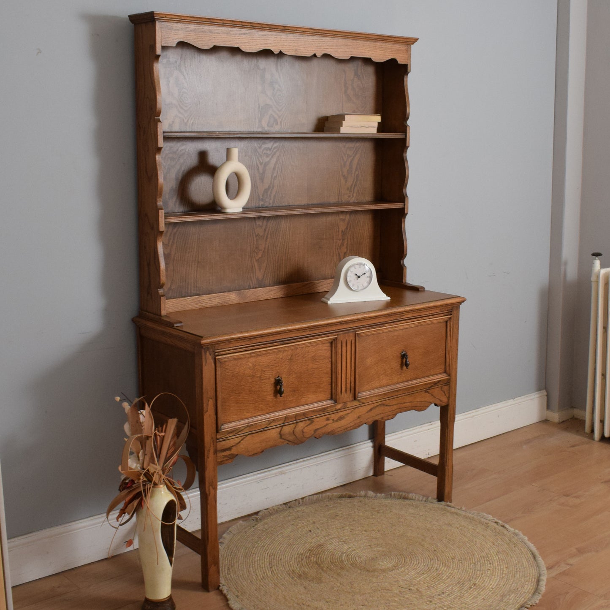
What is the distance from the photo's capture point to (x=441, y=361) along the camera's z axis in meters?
3.04

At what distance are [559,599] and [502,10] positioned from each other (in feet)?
8.76

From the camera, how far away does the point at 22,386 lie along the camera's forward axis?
8.13ft

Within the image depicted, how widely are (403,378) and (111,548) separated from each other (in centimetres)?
126

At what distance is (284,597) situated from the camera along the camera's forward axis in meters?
2.46

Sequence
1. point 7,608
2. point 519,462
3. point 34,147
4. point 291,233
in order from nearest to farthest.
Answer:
point 7,608, point 34,147, point 291,233, point 519,462

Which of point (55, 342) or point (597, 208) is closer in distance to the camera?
point (55, 342)

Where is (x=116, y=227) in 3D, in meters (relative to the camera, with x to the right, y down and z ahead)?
(-0.66, -0.27, 2.61)

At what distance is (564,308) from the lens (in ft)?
13.4

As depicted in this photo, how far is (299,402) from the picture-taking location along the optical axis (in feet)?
8.61

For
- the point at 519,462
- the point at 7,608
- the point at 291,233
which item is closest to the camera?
the point at 7,608

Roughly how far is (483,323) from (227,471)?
1.60m

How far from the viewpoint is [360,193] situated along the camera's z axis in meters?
3.23

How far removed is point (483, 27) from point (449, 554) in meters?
2.40

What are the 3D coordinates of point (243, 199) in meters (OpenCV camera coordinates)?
(-0.22, -0.39, 2.73)

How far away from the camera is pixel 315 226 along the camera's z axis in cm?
310

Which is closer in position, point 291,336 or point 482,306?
point 291,336

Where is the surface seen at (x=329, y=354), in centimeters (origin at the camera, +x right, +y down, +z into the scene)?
(9, 18, 267)

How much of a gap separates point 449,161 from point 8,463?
91.5 inches

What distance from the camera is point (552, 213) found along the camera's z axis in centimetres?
406

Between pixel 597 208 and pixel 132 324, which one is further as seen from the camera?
pixel 597 208

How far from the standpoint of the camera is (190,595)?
249cm

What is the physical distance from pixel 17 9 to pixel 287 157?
1105mm
